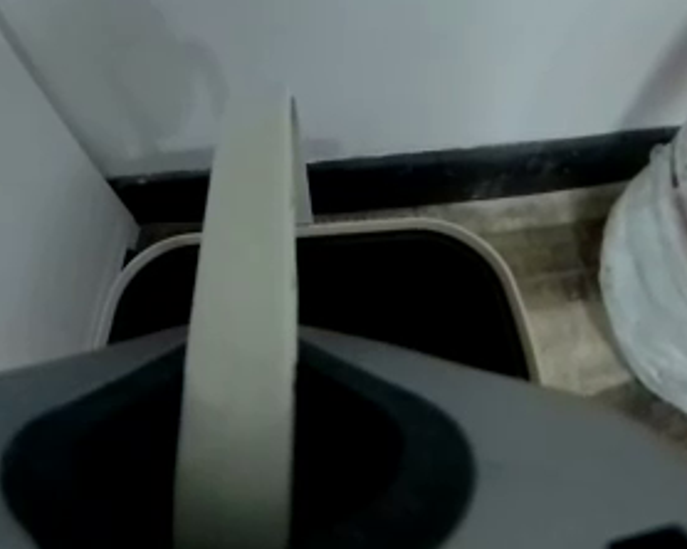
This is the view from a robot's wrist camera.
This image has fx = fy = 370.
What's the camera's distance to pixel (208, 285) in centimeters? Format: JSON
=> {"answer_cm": 8}
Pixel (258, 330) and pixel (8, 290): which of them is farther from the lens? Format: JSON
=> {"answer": "pixel (8, 290)"}
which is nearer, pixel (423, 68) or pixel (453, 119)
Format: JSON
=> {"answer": "pixel (423, 68)"}
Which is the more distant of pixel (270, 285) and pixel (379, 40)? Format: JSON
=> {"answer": "pixel (379, 40)"}
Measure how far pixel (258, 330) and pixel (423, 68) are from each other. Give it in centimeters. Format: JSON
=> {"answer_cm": 29}
